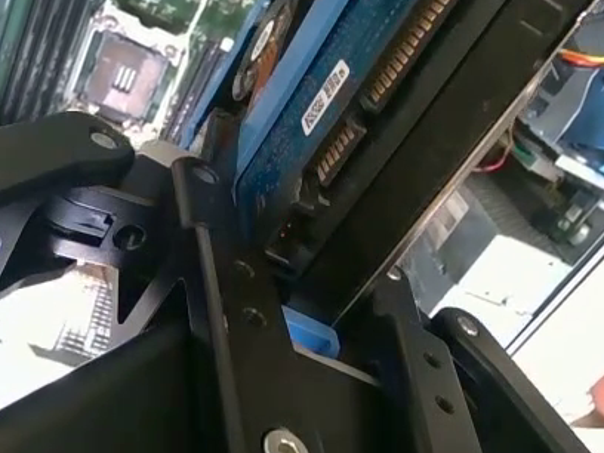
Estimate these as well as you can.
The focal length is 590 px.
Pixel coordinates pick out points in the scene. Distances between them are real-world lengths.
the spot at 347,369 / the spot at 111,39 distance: 392mm
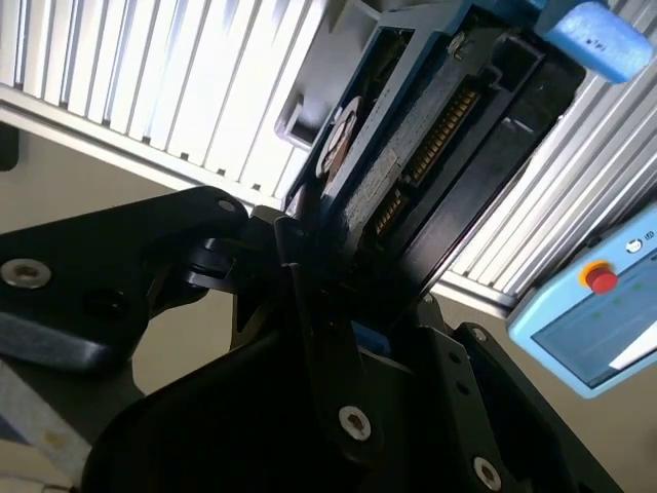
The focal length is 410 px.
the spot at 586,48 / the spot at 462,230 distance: 45mm
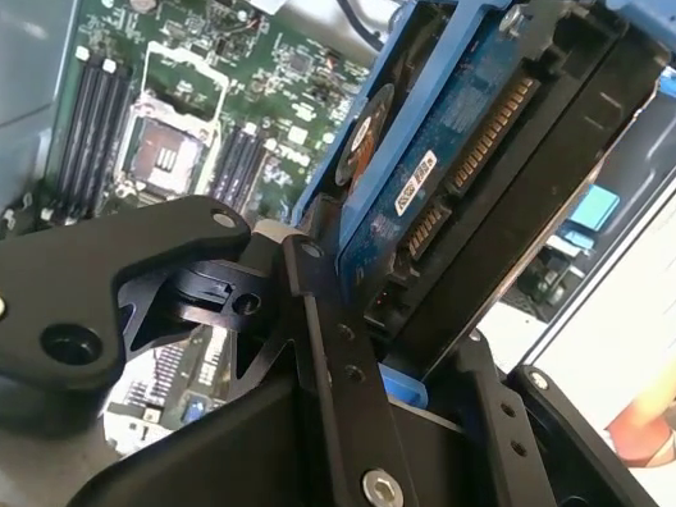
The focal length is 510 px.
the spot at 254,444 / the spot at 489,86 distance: 78mm
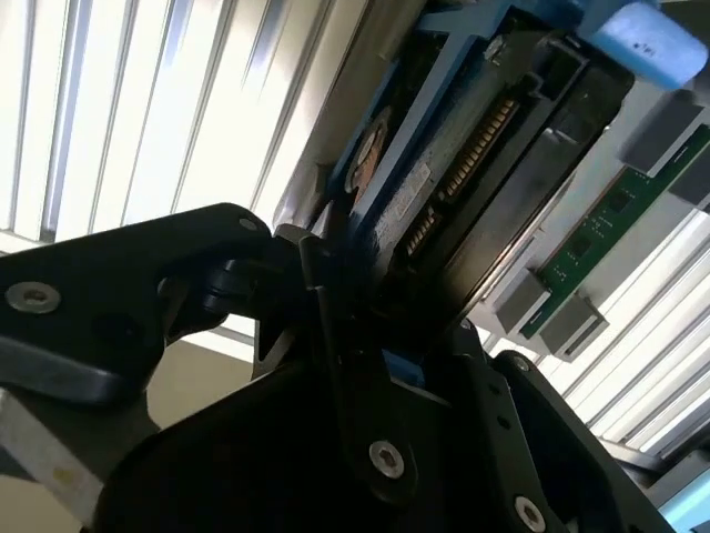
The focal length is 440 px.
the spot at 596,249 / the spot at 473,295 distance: 165mm
